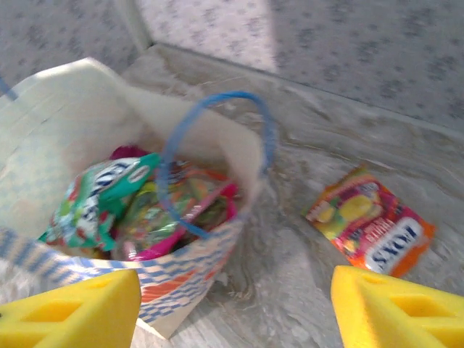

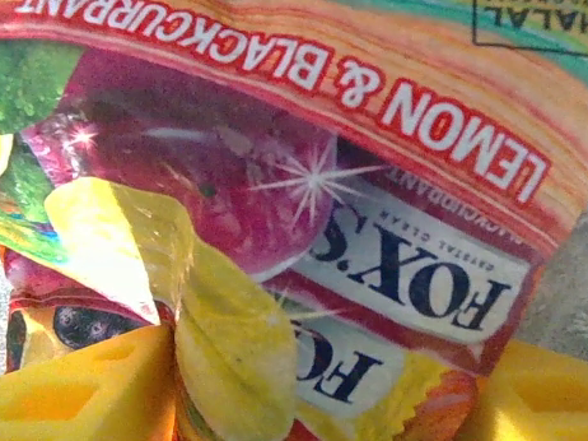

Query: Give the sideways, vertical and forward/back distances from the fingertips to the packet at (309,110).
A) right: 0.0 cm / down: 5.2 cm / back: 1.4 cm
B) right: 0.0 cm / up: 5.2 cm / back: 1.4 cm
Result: B) right: 0.0 cm / up: 5.2 cm / back: 1.4 cm
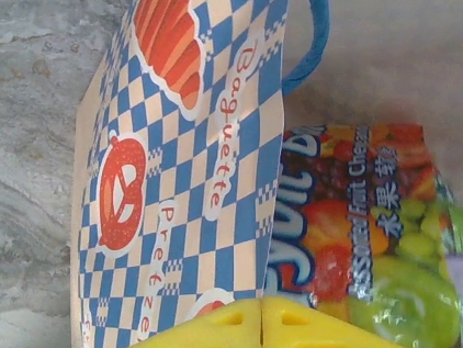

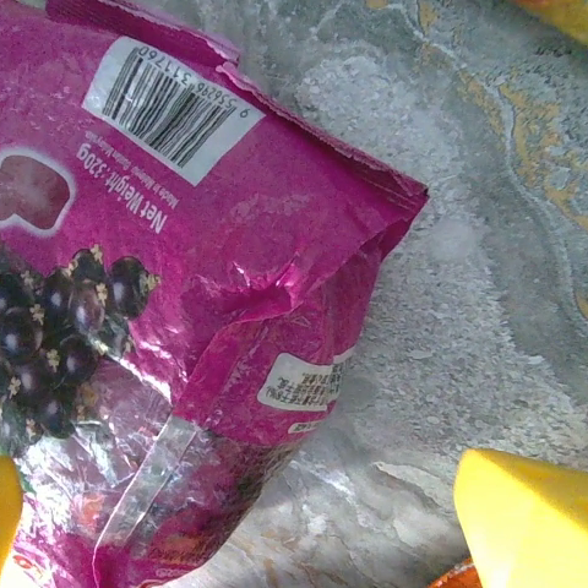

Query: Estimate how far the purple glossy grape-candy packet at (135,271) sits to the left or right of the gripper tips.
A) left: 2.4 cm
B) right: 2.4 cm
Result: A) left: 2.4 cm
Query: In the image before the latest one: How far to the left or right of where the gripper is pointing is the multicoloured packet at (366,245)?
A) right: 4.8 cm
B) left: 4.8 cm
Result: A) right: 4.8 cm
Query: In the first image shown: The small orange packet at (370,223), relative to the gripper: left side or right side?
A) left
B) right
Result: B) right
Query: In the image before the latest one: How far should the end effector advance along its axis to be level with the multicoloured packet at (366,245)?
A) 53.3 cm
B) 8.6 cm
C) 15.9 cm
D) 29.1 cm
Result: B) 8.6 cm
